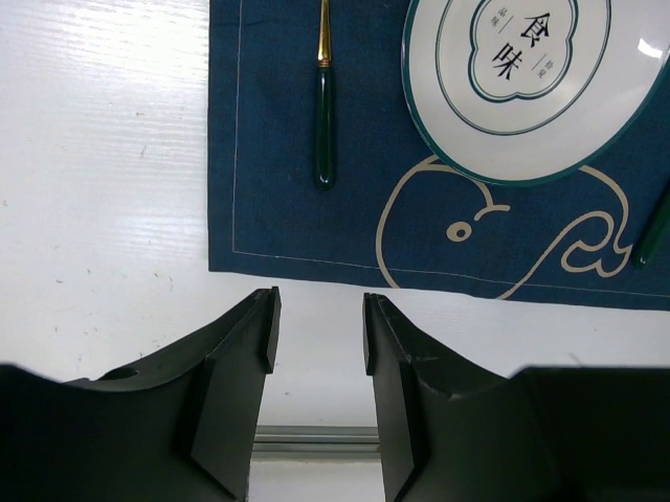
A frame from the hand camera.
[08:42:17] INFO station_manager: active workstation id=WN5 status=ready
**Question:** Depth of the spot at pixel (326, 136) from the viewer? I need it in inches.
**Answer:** 11.2

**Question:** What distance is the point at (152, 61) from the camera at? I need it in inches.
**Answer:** 10.3

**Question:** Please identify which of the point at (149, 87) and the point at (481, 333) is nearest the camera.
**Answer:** point at (149, 87)

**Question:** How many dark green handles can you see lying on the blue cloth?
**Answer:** I can see two dark green handles.

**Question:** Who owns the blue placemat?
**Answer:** I can't tell from the photo.

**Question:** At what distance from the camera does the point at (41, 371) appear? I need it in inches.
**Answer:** 14.4

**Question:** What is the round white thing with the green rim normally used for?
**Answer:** It is normally used for serving or holding food.

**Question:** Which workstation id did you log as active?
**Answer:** The active workstation id is WN5.

